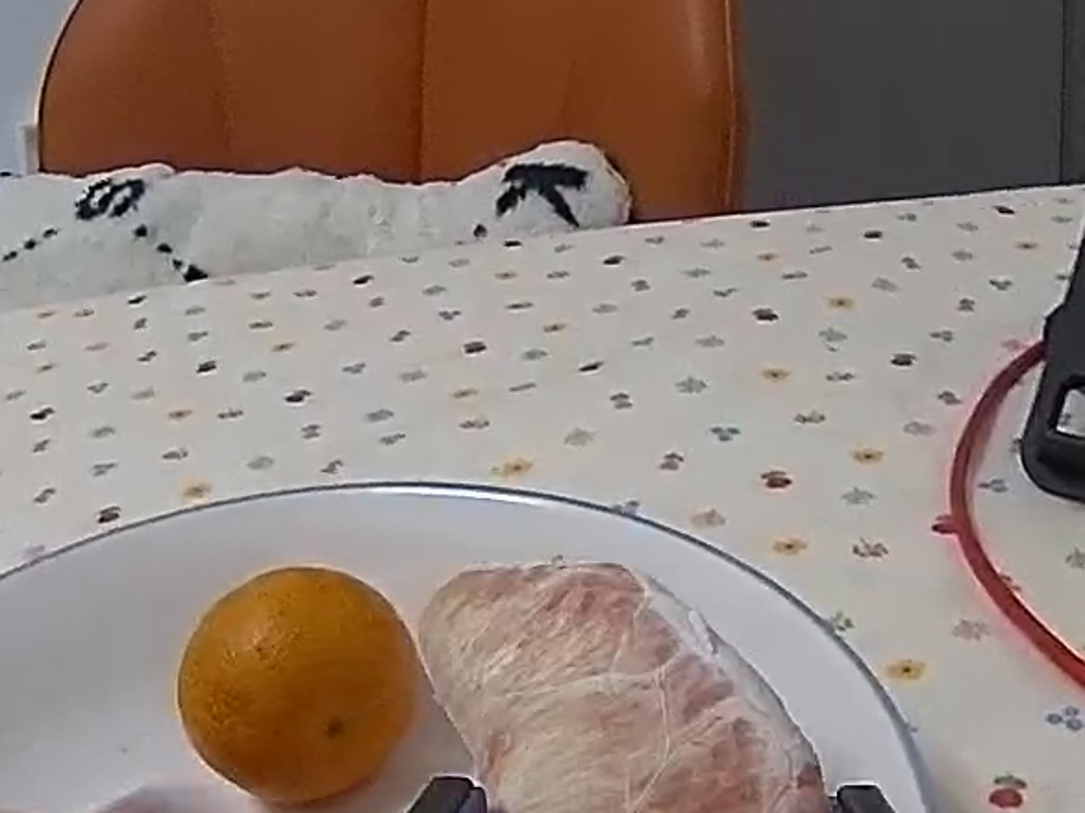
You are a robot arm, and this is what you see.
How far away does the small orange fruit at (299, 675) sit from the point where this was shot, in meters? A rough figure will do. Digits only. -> 0.23
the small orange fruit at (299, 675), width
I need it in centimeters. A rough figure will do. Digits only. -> 4
